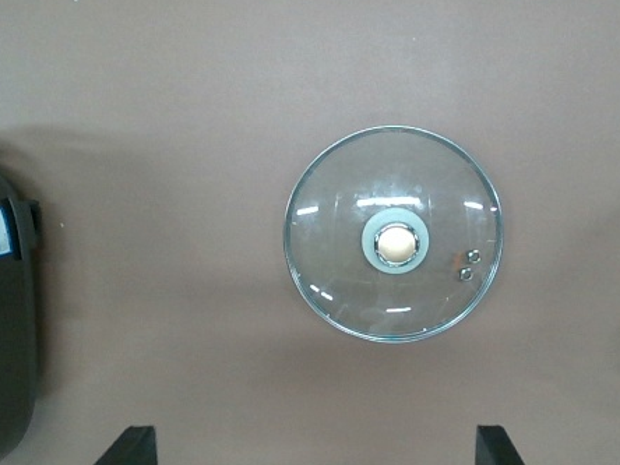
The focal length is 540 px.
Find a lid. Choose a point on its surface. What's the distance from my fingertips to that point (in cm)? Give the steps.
Where the fingertips would meet: pixel (318, 438), depth ≈ 16.4 cm
Lid: pixel (393, 233), depth ≈ 56.6 cm
Forward = object depth − fingertip depth = 56.6 − 16.4 = 40.2 cm
Right of the fingertips ≈ 5.3 cm
Down from the fingertips ≈ -6.2 cm
Straight-line distance = √(forward² + right² + down²) = √(40.2² + 5.3² + (-6.2)²) = 41.0 cm
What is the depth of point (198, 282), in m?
0.605
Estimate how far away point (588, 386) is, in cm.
61.3
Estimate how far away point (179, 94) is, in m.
0.574
